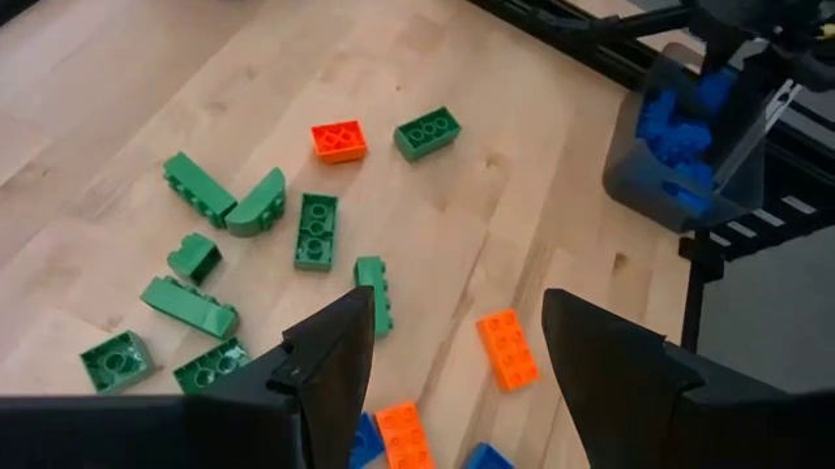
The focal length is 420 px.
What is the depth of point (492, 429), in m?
0.357
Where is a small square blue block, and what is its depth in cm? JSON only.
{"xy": [369, 448], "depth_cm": 31.3}
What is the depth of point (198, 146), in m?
0.389
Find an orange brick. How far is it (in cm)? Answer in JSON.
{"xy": [500, 330], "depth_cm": 37.2}
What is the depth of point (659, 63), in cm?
52.0
